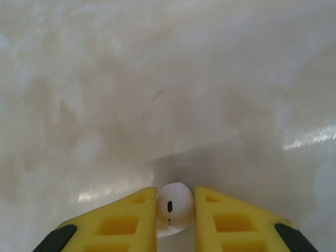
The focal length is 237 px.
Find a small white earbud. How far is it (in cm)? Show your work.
Position in the image: (174, 207)
Edge pixels: (176, 182), (176, 232)
Size in the image = 232 - 182 = 50 px
True size: about 1.9 cm
Depth = focal length * true size / size in the image = 237 * 1.9 / 50 = 9.0 cm
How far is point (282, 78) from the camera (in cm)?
8.9
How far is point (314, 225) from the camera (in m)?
0.084
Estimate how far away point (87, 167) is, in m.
0.109
